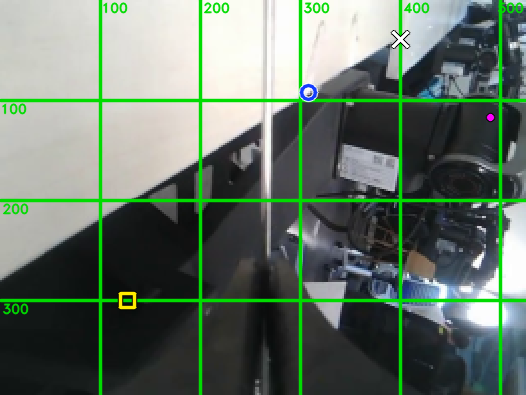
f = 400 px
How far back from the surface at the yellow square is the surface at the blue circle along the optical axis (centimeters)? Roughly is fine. Depth difference is 13 cm.
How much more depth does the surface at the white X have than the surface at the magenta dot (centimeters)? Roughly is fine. It's 35 cm farther away.
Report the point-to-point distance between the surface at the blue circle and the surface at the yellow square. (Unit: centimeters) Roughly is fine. Somewhere around 24 cm.
